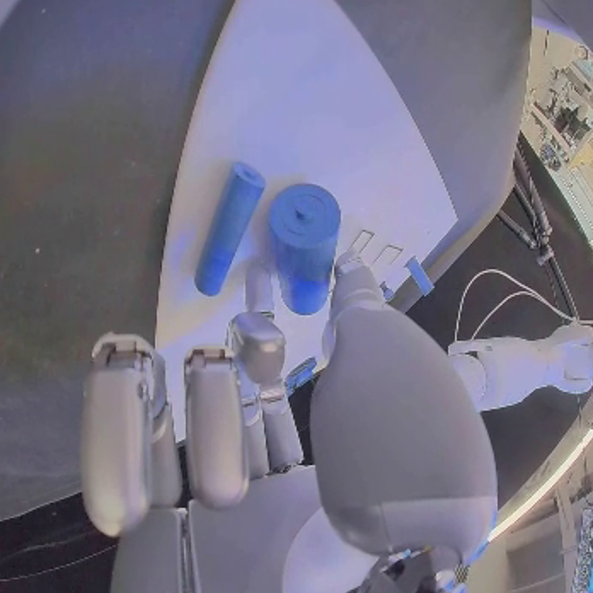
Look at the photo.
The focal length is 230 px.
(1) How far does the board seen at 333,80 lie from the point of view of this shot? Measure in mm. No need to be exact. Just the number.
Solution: 78
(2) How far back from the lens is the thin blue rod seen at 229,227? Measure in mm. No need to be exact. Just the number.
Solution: 86
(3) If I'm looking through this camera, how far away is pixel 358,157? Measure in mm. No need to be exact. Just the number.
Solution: 115
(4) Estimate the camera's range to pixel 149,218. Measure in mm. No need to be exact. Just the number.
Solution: 80
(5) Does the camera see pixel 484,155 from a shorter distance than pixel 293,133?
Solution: No
